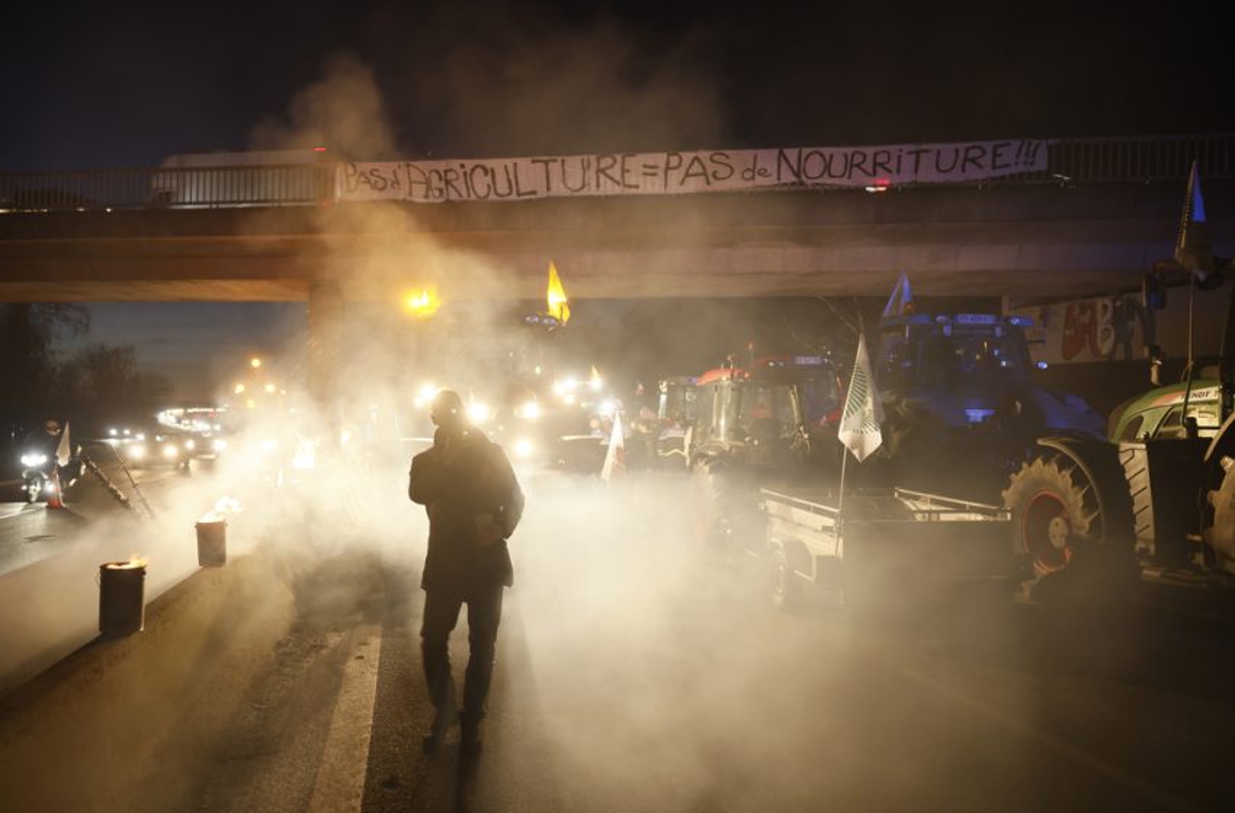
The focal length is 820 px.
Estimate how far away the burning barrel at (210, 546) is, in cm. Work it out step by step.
Endpoints: (210, 519), (213, 567)
Physical size ≈ 37.1 cm
Size in the image = sqrt((213 - 210)^2 + (567 - 519)^2) = 48 px
Depth = focal length * physical size / size in the image = 820 * 37.1 / 48 = 633.8 cm
